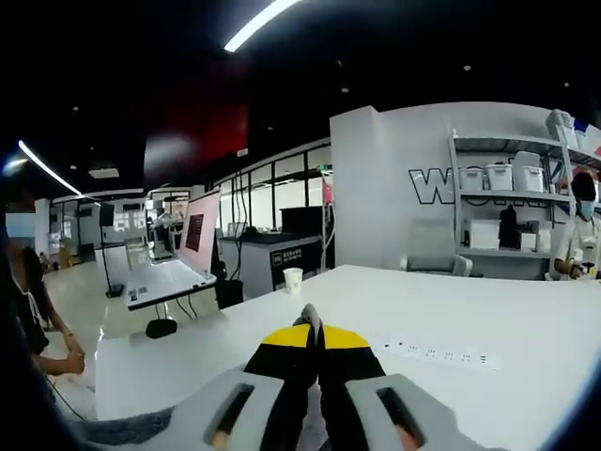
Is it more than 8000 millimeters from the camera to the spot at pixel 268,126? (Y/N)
N.
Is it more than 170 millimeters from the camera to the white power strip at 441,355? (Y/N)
Y.
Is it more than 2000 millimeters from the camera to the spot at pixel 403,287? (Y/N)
N.
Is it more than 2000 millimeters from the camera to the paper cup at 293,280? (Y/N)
N.
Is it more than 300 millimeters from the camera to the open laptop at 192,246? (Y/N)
Y.
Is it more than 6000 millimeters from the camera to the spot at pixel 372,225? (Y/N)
N.
